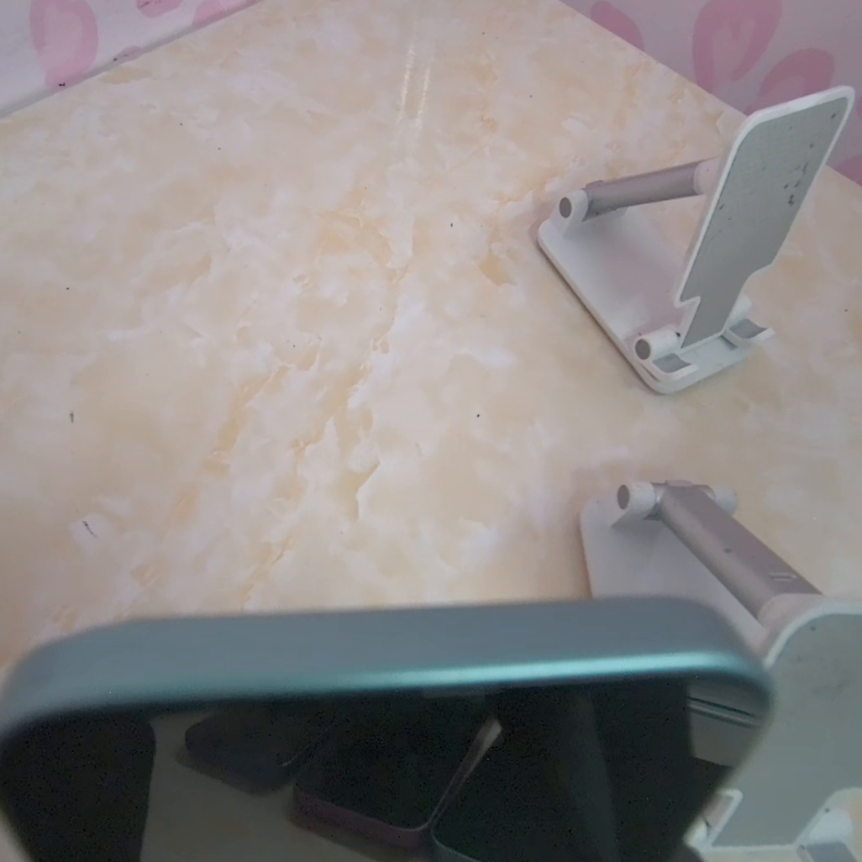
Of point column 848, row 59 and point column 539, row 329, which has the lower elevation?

Point column 539, row 329 is lower.

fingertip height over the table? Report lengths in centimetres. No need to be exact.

The drop is 10cm.

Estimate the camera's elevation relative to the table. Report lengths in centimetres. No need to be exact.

The camera is at 21cm.

